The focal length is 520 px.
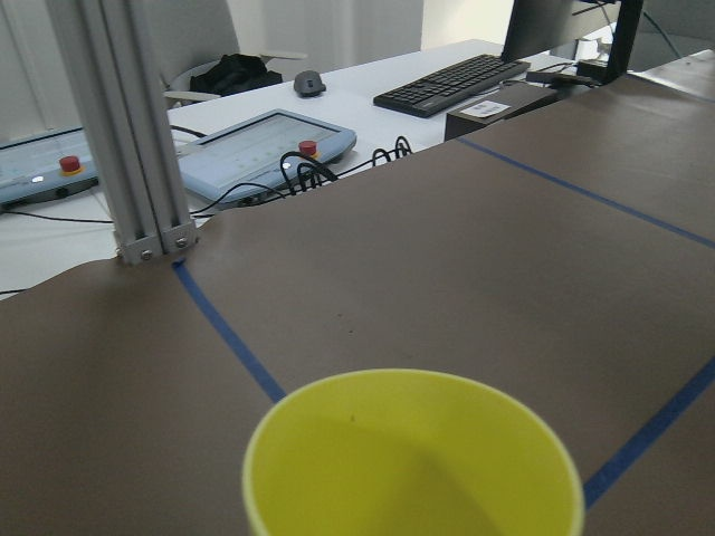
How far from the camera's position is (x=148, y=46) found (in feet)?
1.284

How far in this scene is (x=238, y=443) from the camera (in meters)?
0.317

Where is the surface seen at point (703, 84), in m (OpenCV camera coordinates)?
(0.558, -0.300, 0.832)

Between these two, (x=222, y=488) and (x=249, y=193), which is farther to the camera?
(x=249, y=193)

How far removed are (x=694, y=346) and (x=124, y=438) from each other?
1.289 ft

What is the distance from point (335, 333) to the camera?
15.51 inches

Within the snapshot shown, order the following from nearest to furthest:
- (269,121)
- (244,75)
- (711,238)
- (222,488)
(222,488) → (711,238) → (269,121) → (244,75)

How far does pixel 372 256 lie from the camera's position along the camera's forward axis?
1.556 feet

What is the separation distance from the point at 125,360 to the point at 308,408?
0.280 metres

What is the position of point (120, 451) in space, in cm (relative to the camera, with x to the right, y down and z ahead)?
(-14.4, 11.0, 31.5)

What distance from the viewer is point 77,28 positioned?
1.180 feet

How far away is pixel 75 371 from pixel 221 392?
11.1cm

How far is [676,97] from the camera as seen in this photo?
2.575ft

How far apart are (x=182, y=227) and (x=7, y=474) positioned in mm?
242

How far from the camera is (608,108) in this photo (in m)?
0.755

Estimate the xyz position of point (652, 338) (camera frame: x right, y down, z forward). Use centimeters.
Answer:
(21.7, 5.0, 37.9)

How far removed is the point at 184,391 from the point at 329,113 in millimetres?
768

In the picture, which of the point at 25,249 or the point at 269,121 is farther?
the point at 269,121

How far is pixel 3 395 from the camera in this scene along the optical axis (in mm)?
352

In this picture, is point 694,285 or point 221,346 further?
point 694,285

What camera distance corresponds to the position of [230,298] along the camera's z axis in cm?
43.0

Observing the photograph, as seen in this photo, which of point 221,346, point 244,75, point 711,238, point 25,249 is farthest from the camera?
point 244,75

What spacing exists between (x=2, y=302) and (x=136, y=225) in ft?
0.413
